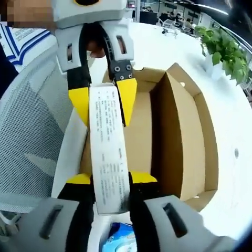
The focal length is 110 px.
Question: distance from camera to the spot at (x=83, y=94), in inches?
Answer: Around 3.7 inches.

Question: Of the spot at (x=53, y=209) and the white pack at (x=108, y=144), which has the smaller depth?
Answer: The spot at (x=53, y=209).

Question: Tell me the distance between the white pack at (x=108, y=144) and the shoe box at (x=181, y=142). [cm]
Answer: Around 13.7 centimetres.

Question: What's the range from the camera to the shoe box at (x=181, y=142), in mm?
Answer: Around 168 millimetres.

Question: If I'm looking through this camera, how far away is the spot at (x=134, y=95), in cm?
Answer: Around 10.7 centimetres.

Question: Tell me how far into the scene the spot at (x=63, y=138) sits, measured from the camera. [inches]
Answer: Around 9.6 inches.

